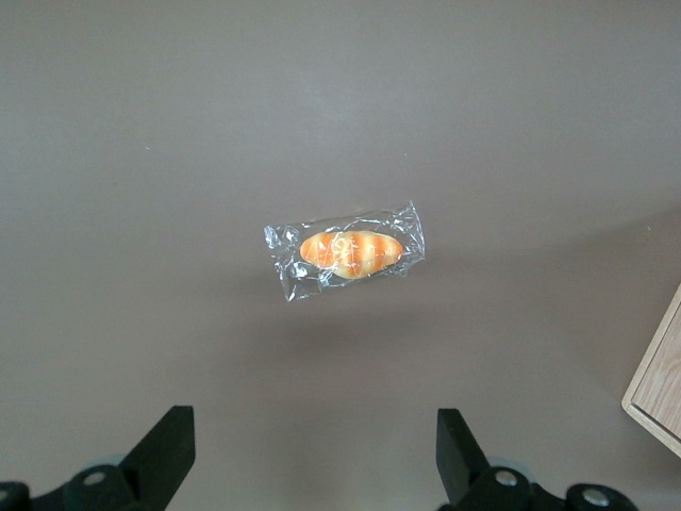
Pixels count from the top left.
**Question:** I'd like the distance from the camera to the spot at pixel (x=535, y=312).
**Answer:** 23.1 inches

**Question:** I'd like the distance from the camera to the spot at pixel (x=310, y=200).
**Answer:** 21.1 inches

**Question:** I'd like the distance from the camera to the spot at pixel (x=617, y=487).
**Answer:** 24.9 inches

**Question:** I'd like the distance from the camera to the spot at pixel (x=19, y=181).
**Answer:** 20.5 inches

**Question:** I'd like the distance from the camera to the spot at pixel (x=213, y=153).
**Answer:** 20.5 inches

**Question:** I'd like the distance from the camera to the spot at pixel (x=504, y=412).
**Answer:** 23.9 inches

